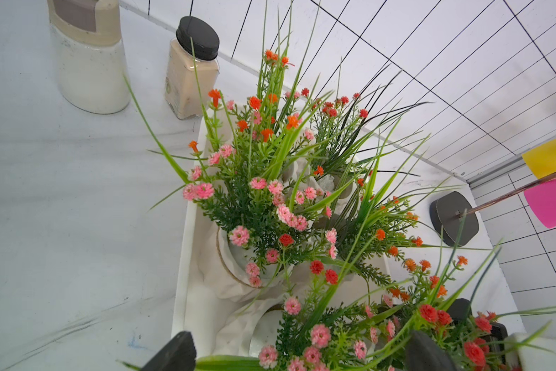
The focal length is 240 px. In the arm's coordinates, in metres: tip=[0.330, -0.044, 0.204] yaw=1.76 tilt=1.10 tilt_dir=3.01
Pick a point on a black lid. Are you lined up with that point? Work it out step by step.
Black lid: at (194, 29)
Going straight down, the gripper lands at: (191, 351)
Offset right in the image ≈ -0.079 m
Offset up in the image ≈ 0.268 m
Image right, in the arm's axes = (cos(yaw), sin(yaw)) = (cos(1.76), sin(1.76)) = (-0.188, 0.982)
Image up, in the arm's axes = (-sin(yaw), cos(yaw)) = (-0.982, -0.188)
Move = offset right · image right + offset up · image up = -0.079 · (-0.188, 0.982) + 0.268 · (-0.982, -0.188) = (-0.248, -0.128) m
Target = tip + move = (0.330, -0.044) + (-0.248, -0.128) = (0.082, -0.172) m
Length of the move = √((-0.248)² + (-0.128)²) = 0.279 m
Lined up (within 0.02 m)? 0.279 ≥ 0.02, so no
